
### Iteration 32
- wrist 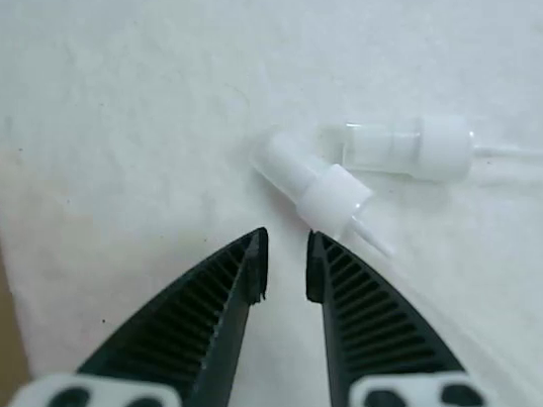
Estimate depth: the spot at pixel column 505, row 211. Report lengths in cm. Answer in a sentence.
The range from the camera to the spot at pixel column 505, row 211 is 16 cm.

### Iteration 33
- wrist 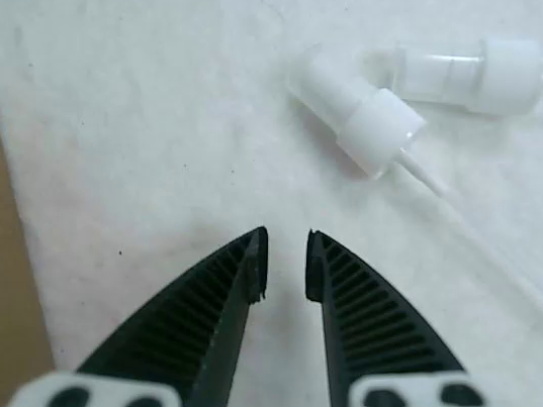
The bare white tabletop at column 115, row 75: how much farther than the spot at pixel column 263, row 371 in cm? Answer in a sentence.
With the spot at pixel column 263, row 371 set to zero depth, the bare white tabletop at column 115, row 75 sits at 3 cm.
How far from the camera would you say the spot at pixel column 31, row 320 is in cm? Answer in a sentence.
The spot at pixel column 31, row 320 appears at a camera distance of 15 cm.
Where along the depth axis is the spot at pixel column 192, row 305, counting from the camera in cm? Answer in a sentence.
Along the camera's viewing axis, the spot at pixel column 192, row 305 is 11 cm out.
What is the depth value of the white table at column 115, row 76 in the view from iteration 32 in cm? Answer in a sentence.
Looking through the camera, the white table at column 115, row 76 in the view from iteration 32 is about 20 cm away.

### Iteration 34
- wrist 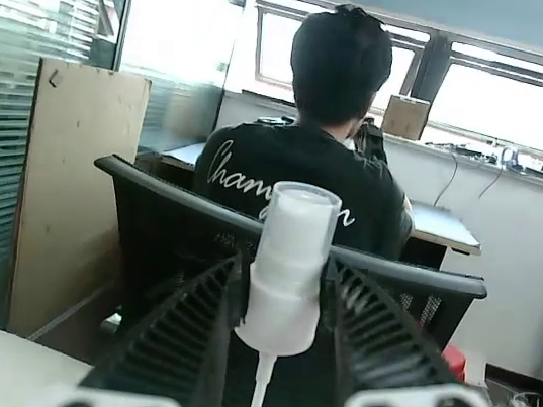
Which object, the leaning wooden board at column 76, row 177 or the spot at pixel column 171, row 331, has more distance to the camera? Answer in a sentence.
Given the leaning wooden board at column 76, row 177 and the spot at pixel column 171, row 331, the farther one from the lens is the leaning wooden board at column 76, row 177.
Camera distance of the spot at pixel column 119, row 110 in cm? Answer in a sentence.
In camera coordinates, the spot at pixel column 119, row 110 has a depth of 126 cm.

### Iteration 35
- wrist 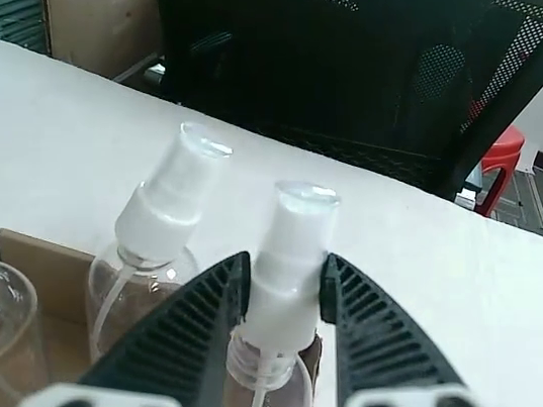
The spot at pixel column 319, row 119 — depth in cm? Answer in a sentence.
From where the picture was taken, the spot at pixel column 319, row 119 is about 57 cm away.
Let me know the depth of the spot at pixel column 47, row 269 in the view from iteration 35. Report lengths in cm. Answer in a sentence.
The distance between the lens and the spot at pixel column 47, row 269 in the view from iteration 35 is 24 cm.
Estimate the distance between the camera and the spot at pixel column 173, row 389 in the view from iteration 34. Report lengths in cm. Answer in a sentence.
The estimated depth of the spot at pixel column 173, row 389 in the view from iteration 34 from the camera is 8 cm.
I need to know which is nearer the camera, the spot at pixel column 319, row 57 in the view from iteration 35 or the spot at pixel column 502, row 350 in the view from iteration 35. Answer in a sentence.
Between the spot at pixel column 319, row 57 in the view from iteration 35 and the spot at pixel column 502, row 350 in the view from iteration 35, the one more in the foreground is the spot at pixel column 502, row 350 in the view from iteration 35.
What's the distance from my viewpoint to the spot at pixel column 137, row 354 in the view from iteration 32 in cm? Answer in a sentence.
Looking through the camera, the spot at pixel column 137, row 354 in the view from iteration 32 is about 9 cm away.
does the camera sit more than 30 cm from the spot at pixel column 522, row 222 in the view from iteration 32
No
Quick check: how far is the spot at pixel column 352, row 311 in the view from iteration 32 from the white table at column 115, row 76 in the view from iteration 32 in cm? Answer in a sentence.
Going straight from the spot at pixel column 352, row 311 in the view from iteration 32 to the white table at column 115, row 76 in the view from iteration 32 covers 15 cm.
